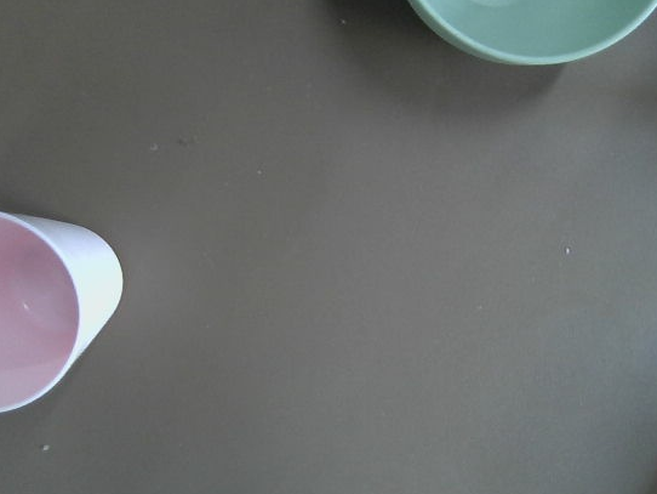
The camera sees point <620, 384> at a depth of 308 mm.
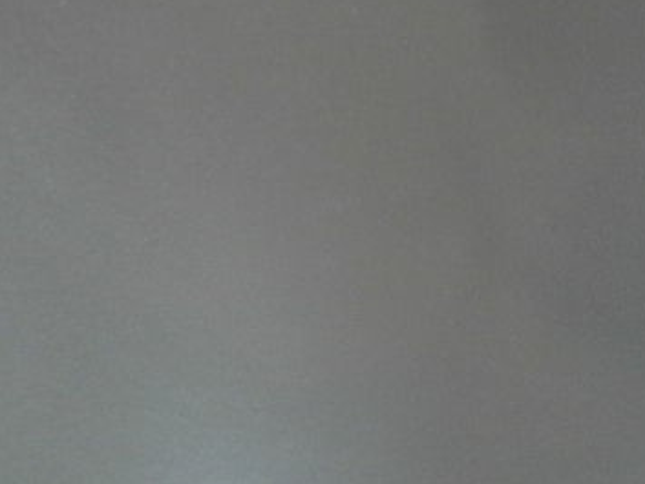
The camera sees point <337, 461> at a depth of 324 mm.
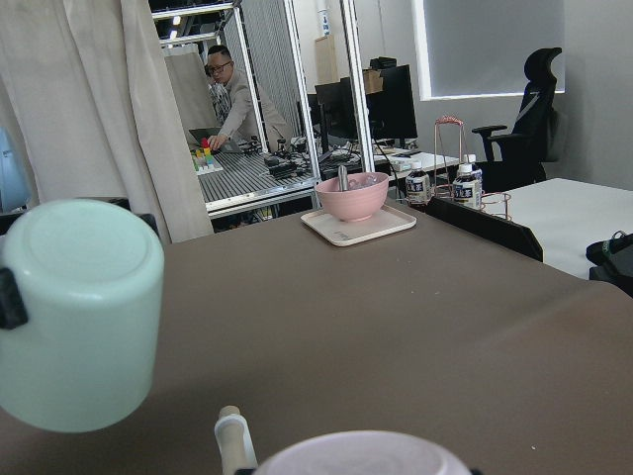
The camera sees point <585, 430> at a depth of 441 mm.
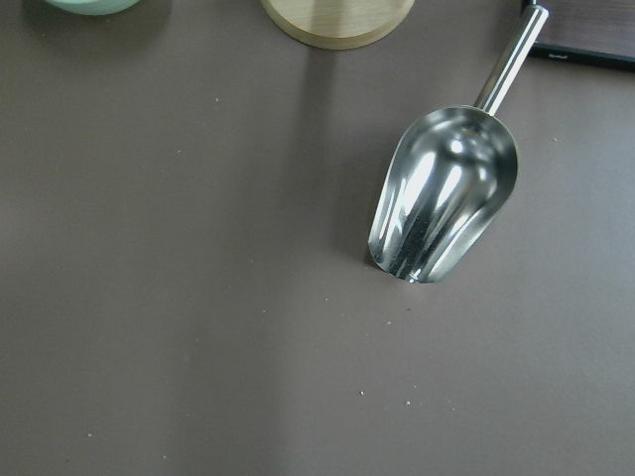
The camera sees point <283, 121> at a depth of 405 mm.
